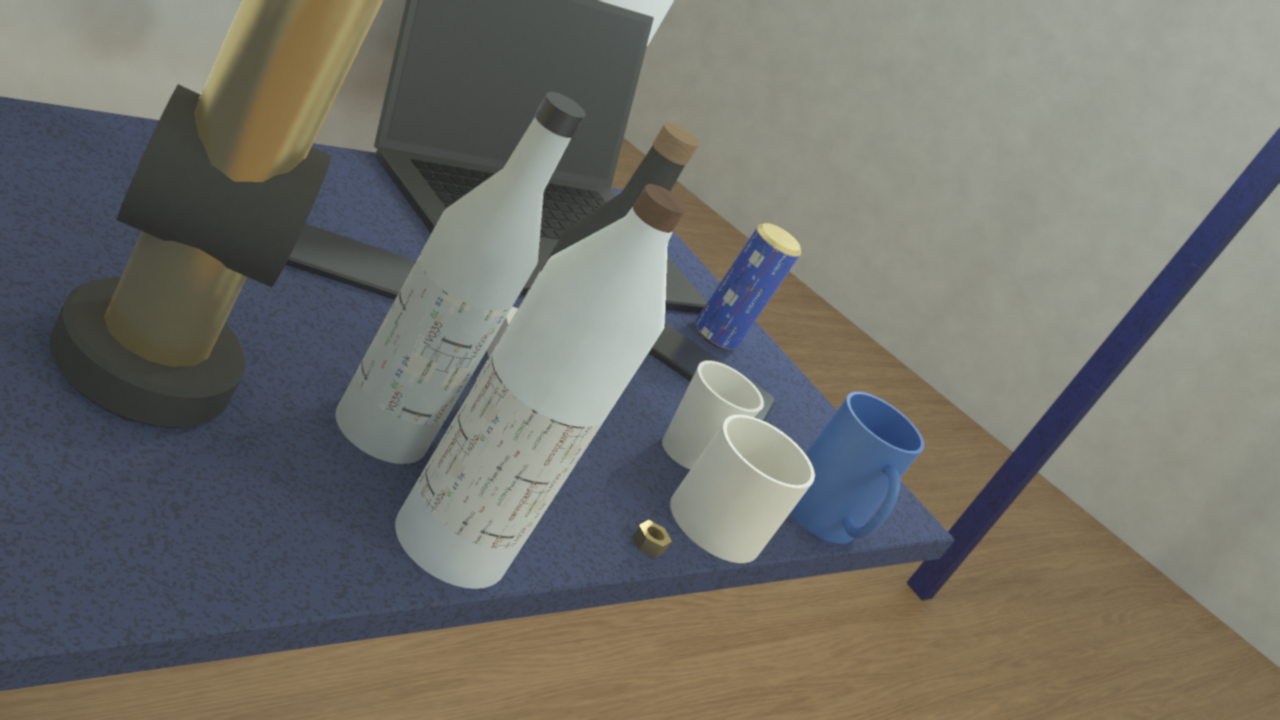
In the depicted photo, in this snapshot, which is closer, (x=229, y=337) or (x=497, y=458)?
(x=497, y=458)

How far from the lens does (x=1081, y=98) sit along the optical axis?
148.77 inches

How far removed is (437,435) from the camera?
1.19m

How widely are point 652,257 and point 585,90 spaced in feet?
2.52

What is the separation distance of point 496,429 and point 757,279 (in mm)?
602

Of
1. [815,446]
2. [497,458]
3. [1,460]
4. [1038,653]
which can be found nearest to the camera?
[1,460]

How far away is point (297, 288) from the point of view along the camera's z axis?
49.59 inches

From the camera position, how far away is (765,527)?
49.49 inches

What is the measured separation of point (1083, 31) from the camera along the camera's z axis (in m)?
3.75

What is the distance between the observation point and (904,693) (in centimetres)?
281.4

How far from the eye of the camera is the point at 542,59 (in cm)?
163.3

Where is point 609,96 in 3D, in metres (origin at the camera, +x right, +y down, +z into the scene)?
(-0.035, -0.298, 1.714)

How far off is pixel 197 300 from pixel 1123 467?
3.30 metres

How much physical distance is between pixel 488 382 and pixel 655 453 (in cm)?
36.8

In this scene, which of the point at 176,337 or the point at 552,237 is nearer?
the point at 176,337

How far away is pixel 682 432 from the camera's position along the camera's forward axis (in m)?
1.34

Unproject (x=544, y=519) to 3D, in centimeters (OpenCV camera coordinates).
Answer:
(-7.4, 12.4, 117.8)

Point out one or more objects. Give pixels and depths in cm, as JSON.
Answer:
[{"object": "bottle", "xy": [542, 397], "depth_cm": 98.2}, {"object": "nut", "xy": [651, 539], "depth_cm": 120.8}]
